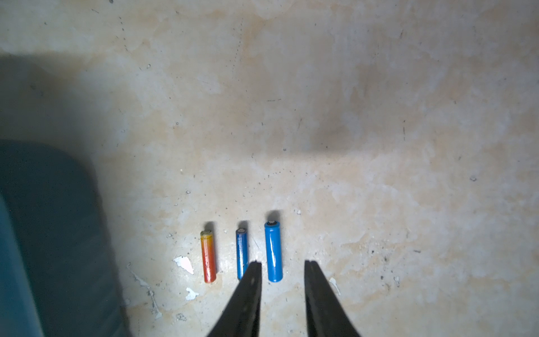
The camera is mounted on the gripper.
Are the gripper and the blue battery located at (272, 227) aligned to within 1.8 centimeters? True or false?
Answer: False
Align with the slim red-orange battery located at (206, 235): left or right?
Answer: Left
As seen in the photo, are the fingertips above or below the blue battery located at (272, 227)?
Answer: Below
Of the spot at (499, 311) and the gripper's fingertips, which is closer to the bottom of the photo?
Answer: The spot at (499, 311)
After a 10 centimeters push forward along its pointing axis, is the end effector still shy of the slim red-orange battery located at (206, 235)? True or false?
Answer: False
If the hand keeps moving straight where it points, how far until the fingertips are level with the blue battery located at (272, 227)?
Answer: 0.062 meters
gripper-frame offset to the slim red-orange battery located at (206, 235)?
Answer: Left: 0.059 meters, down: 0.035 meters and forward: 0.057 meters
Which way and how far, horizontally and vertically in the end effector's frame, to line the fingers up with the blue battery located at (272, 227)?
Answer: Left: 0.003 meters and down: 0.030 meters
